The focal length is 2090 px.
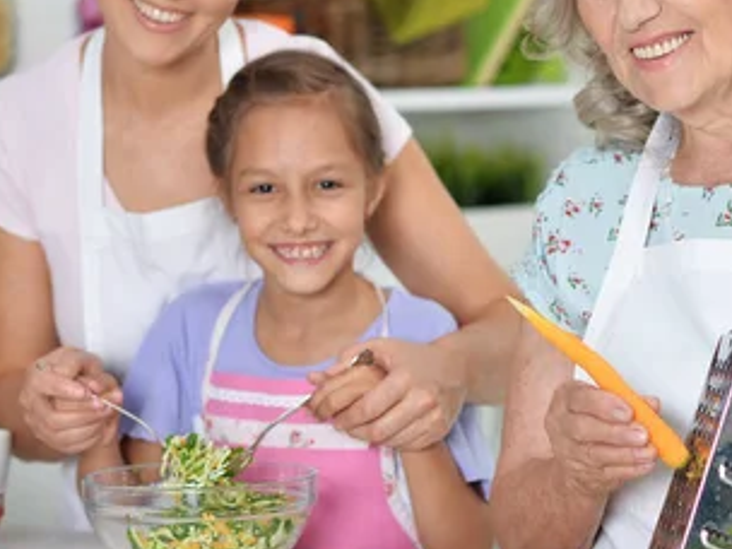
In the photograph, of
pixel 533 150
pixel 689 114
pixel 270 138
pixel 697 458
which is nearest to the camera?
pixel 697 458

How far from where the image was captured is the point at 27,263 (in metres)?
2.71

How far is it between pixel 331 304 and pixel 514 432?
477mm

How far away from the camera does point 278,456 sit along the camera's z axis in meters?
2.48

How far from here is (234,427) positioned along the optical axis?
2529mm

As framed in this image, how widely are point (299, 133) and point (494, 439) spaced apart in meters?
1.78

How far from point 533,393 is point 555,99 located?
7.11ft

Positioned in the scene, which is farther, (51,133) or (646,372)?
(51,133)

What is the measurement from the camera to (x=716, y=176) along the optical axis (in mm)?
2091

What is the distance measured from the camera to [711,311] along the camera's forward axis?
2039 mm

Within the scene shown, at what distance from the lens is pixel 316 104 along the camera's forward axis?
253cm

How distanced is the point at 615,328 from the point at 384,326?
21.0 inches

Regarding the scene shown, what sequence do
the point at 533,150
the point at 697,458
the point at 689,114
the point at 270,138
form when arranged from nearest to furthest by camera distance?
the point at 697,458 → the point at 689,114 → the point at 270,138 → the point at 533,150

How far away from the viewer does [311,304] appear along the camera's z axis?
8.48ft

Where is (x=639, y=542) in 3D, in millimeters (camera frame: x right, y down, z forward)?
(273, 268, 2095)

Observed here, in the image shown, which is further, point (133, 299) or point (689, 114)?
point (133, 299)

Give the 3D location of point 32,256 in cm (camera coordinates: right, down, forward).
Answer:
(-43, -2, 271)

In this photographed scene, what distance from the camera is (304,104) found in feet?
8.28

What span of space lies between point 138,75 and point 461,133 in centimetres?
191

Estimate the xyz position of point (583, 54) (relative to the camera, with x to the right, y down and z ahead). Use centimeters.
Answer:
(23, -23, 219)

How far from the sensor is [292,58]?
2570 millimetres

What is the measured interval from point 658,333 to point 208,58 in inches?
34.6
